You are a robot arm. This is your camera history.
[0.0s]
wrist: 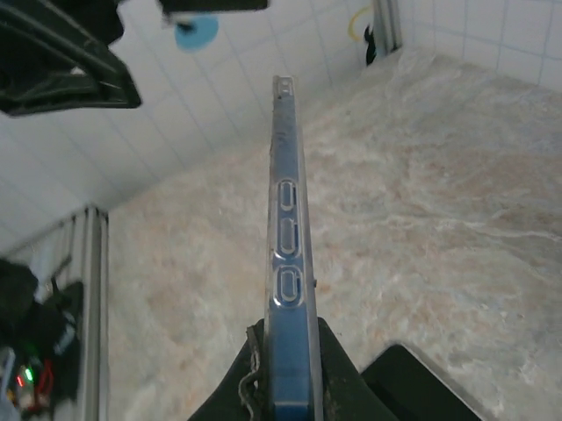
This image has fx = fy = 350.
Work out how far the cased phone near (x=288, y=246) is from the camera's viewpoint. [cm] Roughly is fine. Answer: 8
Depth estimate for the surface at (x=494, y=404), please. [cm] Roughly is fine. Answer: 27
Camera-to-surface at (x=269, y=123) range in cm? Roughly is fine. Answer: 69
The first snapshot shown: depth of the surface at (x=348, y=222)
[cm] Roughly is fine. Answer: 45
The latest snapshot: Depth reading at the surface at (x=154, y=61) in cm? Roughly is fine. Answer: 61
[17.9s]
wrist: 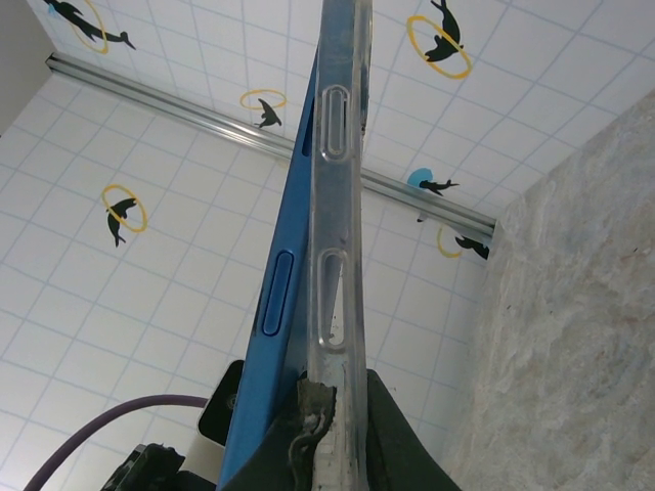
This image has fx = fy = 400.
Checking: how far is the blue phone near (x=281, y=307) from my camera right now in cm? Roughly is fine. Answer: 9
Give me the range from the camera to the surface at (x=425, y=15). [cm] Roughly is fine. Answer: 48
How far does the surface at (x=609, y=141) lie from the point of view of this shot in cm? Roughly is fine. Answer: 49
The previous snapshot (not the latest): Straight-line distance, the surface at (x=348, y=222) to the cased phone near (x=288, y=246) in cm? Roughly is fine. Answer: 37
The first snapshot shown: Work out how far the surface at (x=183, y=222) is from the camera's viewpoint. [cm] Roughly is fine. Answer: 57
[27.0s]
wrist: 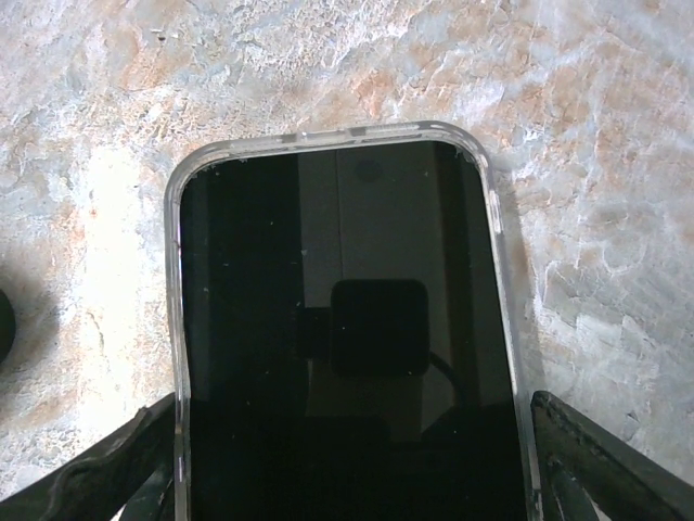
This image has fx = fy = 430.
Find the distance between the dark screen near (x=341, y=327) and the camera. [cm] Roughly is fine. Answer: 9
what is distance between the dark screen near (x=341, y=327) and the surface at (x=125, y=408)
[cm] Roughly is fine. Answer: 6
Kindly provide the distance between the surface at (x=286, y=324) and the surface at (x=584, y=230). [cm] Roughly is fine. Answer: 8
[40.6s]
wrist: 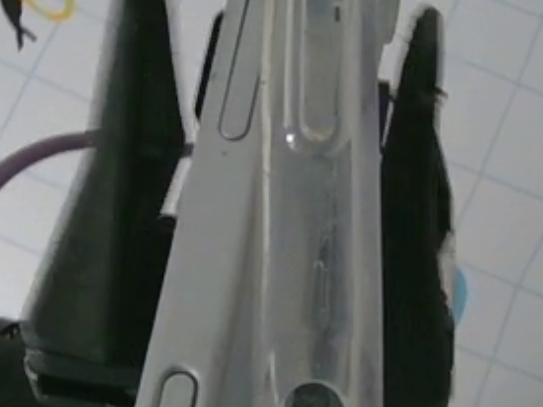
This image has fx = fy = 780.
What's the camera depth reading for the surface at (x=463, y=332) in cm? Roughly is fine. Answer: 69
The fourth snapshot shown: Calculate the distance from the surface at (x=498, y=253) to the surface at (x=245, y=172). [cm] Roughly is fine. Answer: 63
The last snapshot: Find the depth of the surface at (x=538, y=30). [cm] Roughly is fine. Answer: 73
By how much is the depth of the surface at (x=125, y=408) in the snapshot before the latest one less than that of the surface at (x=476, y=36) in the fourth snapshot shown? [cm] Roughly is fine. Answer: 63
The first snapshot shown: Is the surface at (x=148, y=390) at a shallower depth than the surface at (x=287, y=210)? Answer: nope
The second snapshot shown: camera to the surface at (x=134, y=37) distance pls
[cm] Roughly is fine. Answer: 69
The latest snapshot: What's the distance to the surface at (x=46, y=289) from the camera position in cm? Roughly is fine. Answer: 16
